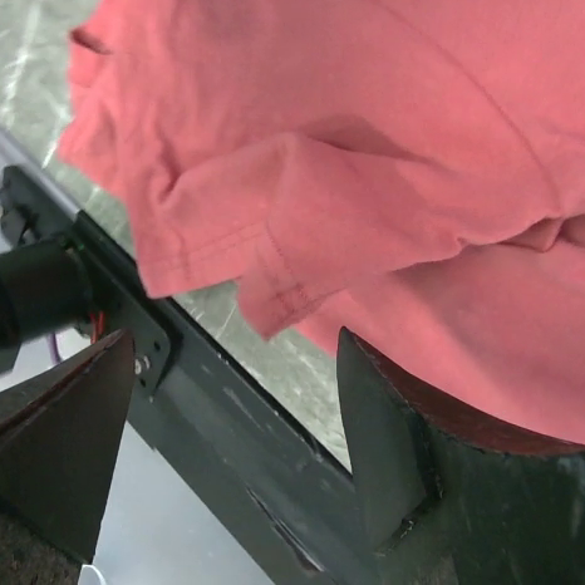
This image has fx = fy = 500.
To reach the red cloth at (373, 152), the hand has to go right.
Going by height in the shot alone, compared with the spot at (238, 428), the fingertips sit higher.
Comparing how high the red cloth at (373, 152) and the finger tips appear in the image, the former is higher.
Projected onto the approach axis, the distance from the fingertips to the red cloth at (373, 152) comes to 8 cm.
